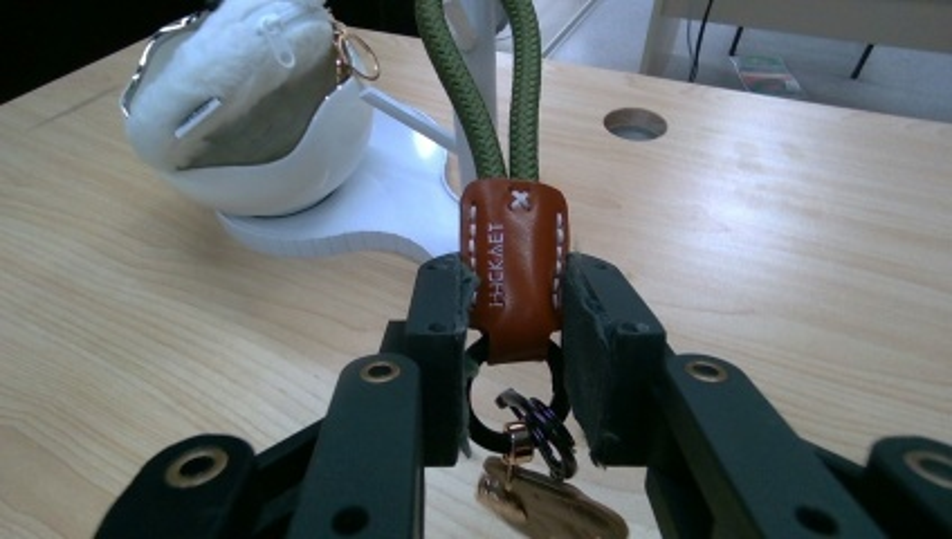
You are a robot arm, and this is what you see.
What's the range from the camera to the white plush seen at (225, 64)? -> 0.209m.
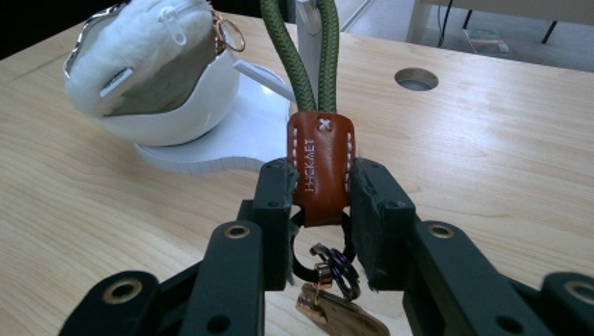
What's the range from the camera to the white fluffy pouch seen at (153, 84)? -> 0.202m.
